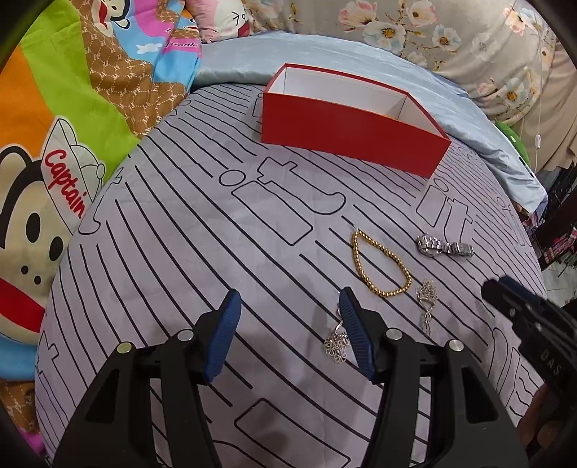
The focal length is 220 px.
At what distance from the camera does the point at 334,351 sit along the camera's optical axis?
130 mm

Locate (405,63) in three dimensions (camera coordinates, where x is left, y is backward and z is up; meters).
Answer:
(-0.573, -0.733, 0.835)

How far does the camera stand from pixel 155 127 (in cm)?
25.5

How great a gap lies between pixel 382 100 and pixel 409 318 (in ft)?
1.194

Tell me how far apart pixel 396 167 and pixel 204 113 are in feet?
0.926

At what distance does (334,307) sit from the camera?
14.8cm

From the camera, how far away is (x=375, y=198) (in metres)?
0.212

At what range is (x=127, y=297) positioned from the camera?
0.129 meters

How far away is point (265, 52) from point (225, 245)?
58.6cm

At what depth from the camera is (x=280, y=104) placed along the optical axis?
201 millimetres

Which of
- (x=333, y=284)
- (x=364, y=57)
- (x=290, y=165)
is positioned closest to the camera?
(x=333, y=284)

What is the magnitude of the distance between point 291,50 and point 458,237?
67.1 cm

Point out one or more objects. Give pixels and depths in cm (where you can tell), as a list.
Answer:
- red box (351,135): 22.1 cm
- gold bead bracelet (379,264)
- silver watch (443,247): 18.4 cm
- colourful monkey-print blanket (65,119)

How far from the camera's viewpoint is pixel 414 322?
145mm

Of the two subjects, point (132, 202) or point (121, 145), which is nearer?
point (132, 202)

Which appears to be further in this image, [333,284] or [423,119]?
[423,119]

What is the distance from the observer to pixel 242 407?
0.103 metres

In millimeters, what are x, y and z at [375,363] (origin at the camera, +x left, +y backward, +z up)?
(-31, -65, -46)
